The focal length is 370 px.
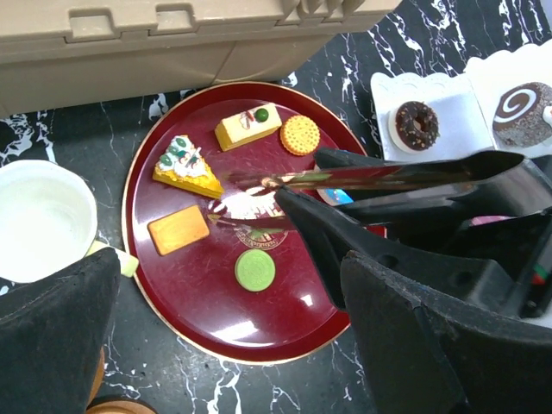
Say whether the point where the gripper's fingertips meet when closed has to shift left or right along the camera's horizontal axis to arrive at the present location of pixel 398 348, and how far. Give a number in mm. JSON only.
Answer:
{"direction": "right", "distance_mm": 51}

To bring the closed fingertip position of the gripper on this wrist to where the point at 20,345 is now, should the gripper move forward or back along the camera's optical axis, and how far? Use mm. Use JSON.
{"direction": "back", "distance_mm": 73}

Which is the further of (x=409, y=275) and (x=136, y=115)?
(x=136, y=115)

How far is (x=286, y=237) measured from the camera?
429mm

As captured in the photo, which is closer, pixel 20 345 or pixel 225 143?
pixel 20 345

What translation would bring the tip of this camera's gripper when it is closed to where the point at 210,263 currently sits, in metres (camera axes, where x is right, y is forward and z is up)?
(-0.050, 0.239, -0.040)

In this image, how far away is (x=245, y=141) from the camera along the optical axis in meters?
0.404

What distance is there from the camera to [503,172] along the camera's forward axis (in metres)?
0.186

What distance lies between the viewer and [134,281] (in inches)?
13.99

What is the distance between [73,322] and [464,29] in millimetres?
690

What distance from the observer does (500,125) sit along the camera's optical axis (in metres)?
0.389

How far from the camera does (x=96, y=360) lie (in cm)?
11.9

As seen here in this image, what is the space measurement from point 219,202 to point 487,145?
41.2cm

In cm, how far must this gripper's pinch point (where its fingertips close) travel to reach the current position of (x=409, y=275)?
7.7

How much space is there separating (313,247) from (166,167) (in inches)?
7.30

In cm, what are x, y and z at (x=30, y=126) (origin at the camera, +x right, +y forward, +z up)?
(-23.7, 33.5, 7.8)

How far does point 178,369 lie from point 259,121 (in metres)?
0.267

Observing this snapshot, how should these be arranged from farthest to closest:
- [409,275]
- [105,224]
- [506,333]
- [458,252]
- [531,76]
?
[531,76] > [105,224] > [458,252] > [409,275] > [506,333]

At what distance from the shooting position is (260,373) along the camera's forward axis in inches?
15.63

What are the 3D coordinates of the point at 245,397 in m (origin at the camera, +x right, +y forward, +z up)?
(-0.033, 0.387, -0.200)

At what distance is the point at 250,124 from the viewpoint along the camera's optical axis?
15.37 inches

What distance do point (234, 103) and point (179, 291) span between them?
215 millimetres

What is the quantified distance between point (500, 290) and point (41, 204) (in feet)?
0.848

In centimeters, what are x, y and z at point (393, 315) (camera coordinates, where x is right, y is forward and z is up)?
(3.2, 10.5, -3.0)

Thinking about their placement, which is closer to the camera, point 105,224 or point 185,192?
point 105,224

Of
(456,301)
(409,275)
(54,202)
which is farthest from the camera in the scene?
(54,202)

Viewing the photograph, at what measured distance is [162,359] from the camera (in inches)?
14.07
